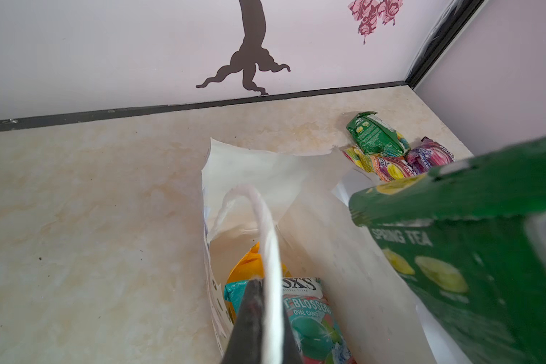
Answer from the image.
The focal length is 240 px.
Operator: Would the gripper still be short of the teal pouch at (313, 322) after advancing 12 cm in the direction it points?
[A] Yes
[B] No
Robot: B
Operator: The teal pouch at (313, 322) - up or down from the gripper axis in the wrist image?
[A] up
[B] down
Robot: B
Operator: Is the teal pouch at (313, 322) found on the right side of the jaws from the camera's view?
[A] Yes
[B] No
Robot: A
